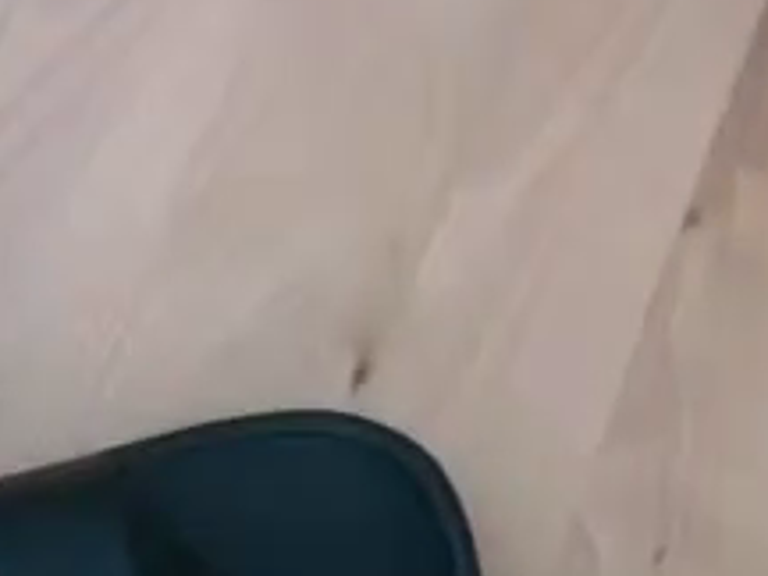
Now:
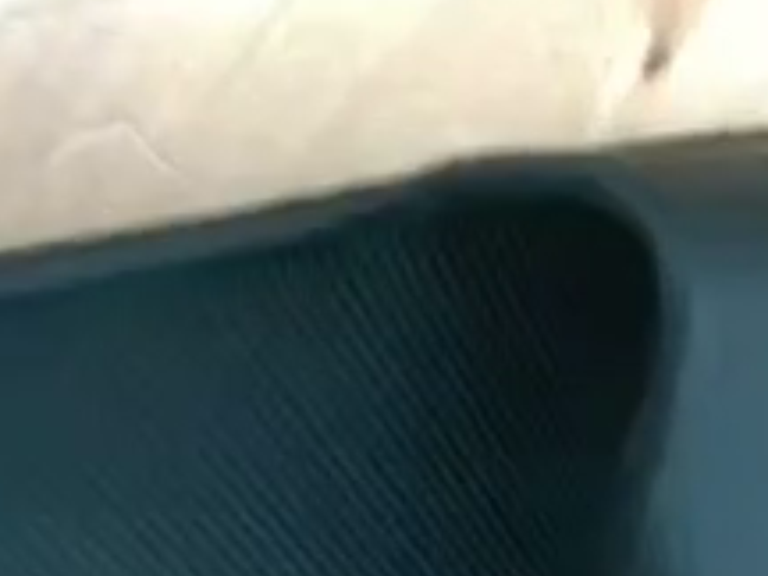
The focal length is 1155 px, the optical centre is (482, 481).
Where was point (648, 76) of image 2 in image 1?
[357, 384]
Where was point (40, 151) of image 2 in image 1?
out of view
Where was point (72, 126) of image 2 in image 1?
out of view
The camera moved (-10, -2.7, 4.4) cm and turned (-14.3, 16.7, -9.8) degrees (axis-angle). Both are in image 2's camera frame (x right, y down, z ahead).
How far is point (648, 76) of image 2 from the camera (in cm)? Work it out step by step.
Match in image 1: (357, 384)
Lens distortion: small
With the camera's turn undone = (357, 384) rotated by (14.3, -16.7, 9.8) degrees = (24, 5)
Parallax in x = 24 - 648 = -624 px
Pixels from centre = 24 - 482 = -458 px
Depth = (focal length · move right - pixels from centre · move ahead) / parallax = (1155 · (-10) - (-458) · 4.4) / (-624) = (-11550 - (-2015.2)) / (-624) = -9534.8 / (-624) = 15.3 cm
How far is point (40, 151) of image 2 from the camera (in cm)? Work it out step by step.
Match in image 1: out of view, so can't triangulate
Estimated depth ≈ 12.5 cm
